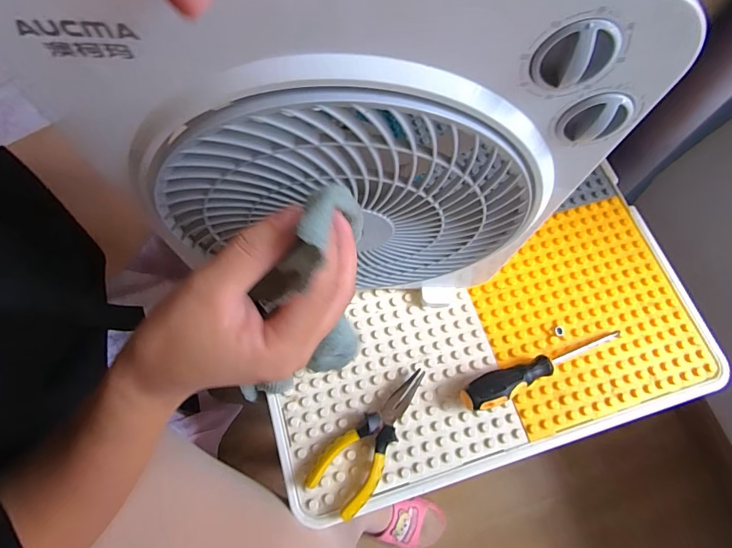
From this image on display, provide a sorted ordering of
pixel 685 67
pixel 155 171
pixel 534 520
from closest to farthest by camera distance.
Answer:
1. pixel 685 67
2. pixel 155 171
3. pixel 534 520

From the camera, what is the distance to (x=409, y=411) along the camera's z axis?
43.1 cm

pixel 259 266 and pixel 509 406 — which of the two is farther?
pixel 509 406

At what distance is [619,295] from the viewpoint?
483 mm

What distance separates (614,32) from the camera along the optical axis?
16.5cm

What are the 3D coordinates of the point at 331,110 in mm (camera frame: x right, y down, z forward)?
(-16, -79, 192)

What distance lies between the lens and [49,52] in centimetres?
17.4

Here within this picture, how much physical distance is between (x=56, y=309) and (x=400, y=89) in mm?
399

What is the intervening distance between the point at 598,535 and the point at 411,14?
3.103ft

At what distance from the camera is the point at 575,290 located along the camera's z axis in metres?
0.485

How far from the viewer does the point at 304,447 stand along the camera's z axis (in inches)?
16.32

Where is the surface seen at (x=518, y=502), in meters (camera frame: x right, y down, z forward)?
(0.301, 0.451, 0.789)

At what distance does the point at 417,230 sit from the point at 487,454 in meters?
0.262

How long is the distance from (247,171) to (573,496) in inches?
35.44

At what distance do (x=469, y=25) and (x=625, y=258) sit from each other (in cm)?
44.8

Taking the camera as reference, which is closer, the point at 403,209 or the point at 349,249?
the point at 349,249

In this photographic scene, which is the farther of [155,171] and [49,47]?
[155,171]

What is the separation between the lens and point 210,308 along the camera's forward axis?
0.171 meters

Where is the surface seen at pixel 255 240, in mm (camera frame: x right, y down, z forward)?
(-47, -14, 172)

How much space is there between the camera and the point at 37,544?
22.1 cm

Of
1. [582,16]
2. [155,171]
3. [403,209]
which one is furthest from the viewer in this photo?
[403,209]

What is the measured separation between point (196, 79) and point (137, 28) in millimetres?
30

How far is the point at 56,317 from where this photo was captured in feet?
1.270
